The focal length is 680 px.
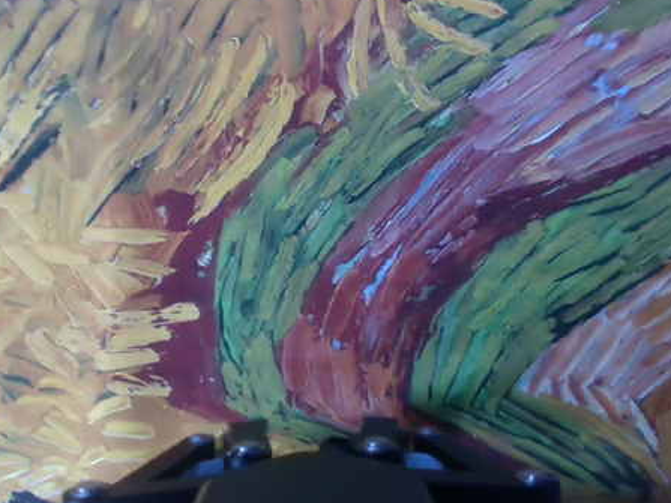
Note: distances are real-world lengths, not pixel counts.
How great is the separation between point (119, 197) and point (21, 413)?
154mm

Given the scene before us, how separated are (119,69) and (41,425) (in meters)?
0.234

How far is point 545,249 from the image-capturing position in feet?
1.392

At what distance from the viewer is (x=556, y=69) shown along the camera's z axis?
420 millimetres

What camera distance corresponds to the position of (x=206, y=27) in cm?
42.5

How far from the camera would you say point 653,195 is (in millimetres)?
419

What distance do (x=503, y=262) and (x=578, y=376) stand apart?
0.084 metres

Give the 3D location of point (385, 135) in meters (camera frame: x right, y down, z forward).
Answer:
(0.031, -0.073, 0.427)

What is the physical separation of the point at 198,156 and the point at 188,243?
5.6cm

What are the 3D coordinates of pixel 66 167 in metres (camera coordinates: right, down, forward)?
(-0.172, -0.054, 0.431)

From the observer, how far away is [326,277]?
432 mm

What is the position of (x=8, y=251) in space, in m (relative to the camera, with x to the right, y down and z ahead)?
(-0.210, 0.000, 0.434)

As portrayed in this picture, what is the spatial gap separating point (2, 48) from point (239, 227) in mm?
185

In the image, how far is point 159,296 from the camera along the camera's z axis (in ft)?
1.425

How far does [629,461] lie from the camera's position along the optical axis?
1.387 ft

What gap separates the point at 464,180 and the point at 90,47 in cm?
24.9

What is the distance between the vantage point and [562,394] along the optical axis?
1.395 ft

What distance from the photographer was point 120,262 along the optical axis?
433mm
